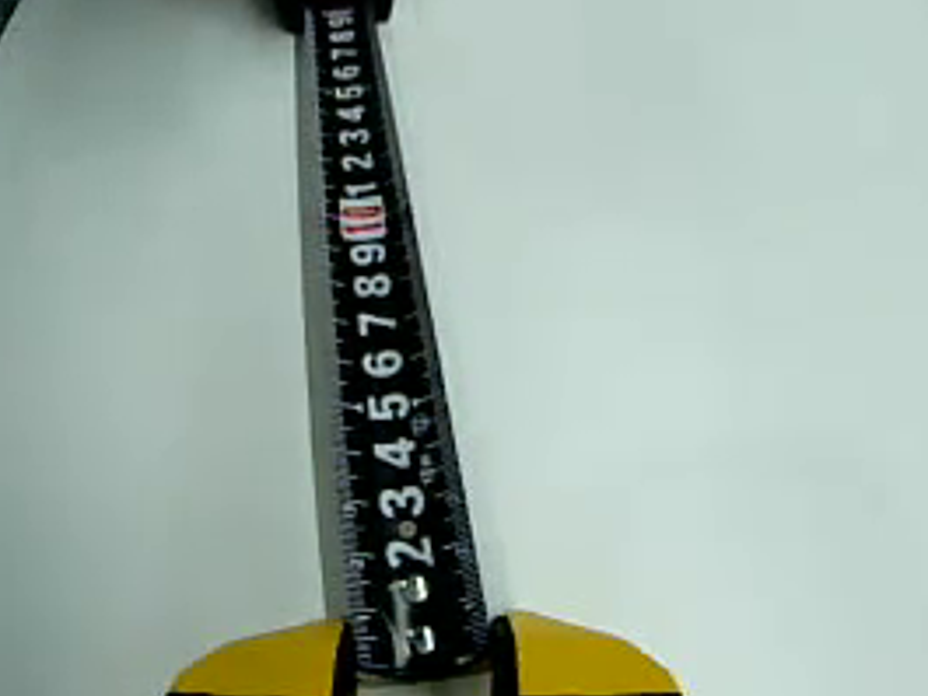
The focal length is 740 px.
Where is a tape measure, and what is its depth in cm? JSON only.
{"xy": [411, 599], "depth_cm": 11.9}
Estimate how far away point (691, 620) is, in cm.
12.7
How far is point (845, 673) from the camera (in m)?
0.116
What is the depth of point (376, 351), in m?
0.158
